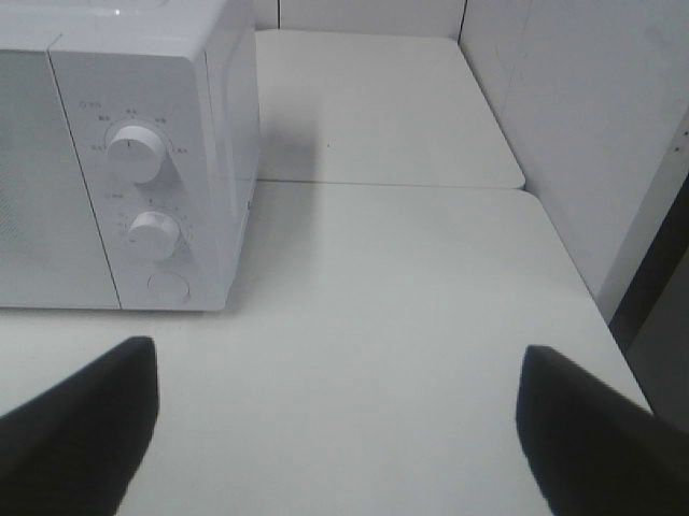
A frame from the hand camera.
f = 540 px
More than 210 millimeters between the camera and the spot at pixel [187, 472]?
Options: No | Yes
Yes
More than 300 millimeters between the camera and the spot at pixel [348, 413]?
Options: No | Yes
Yes
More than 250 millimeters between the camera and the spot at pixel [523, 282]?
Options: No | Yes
Yes
